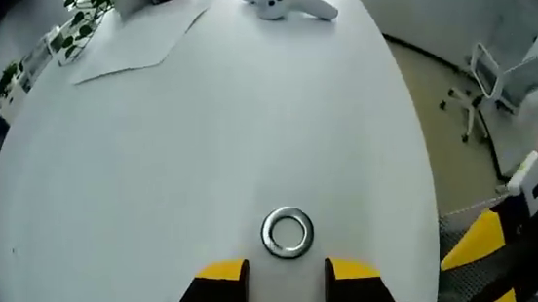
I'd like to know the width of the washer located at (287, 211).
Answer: 35mm.
